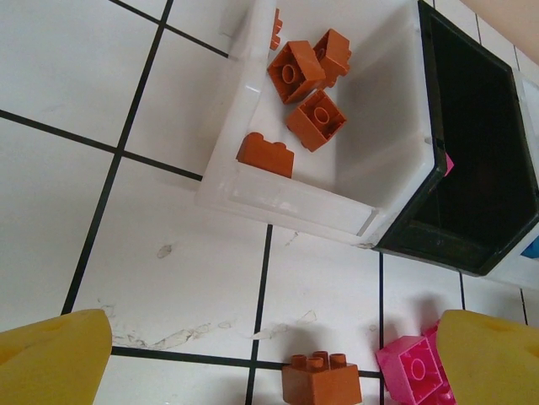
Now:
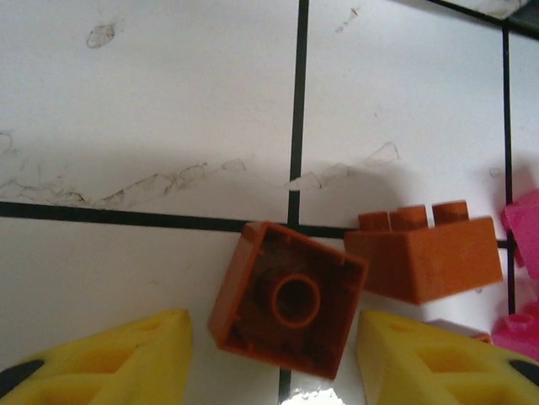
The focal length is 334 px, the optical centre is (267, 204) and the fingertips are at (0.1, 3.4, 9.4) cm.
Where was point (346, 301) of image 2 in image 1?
out of view
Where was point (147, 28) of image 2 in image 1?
[188, 246]
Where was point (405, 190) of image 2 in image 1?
[319, 340]
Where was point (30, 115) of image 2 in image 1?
[124, 295]
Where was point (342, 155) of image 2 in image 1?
[284, 318]
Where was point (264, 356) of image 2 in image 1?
out of view
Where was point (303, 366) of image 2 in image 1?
out of view
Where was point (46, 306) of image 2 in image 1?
out of view
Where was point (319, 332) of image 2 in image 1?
out of view
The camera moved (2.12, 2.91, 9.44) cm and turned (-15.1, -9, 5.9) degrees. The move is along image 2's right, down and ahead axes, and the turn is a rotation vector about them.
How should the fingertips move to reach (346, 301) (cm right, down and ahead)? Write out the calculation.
Same point in image 1: out of view, so can't triangulate
Estimated depth ~ 8.6 cm
Right of the camera = (x - centre x) * depth / focal length = (346 - 267) * 8.6 / 334 = 2.0 cm
Down from the camera = (y - centre y) * depth / focal length = (301 - 204) * 8.6 / 334 = 2.5 cm
Offset = (right, down, depth) - fingertips = (2.0, 2.5, 8.6) - (0.1, 3.4, 9.4) = (1.9, -0.9, -0.8) cm
Between the fingers? maybe
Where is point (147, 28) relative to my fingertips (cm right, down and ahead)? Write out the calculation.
Same point in image 1: (188, 246)
Lens distortion: small
With the camera's turn undone = (188, 246) rotated by (15.1, 9, -5.9) degrees = (242, 163)
Disparity in y = 163 - 28 = 135 px
Pixels from centre = 163 - 204 = -41 px
Depth = (focal length * move down - pixels from centre * move ahead) / disparity = (334 * 2.91 - (-41) * 9.44) / 135 = (971.94 - (-387.04)) / 135 = 1358.98 / 135 = 10.1 cm
Right of the camera = (x - centre x) * depth / focal length = (147 - 267) * 10.1 / 334 = -3.6 cm
Down from the camera = (y - centre y) * depth / focal length = (28 - 204) * 10.1 / 334 = -5.3 cm
Offset = (right, down, depth) - fingertips = (-3.6, -5.3, 10.1) - (0.1, 3.4, 9.4) = (-3.7, -8.7, 0.7) cm
Between the fingers? no
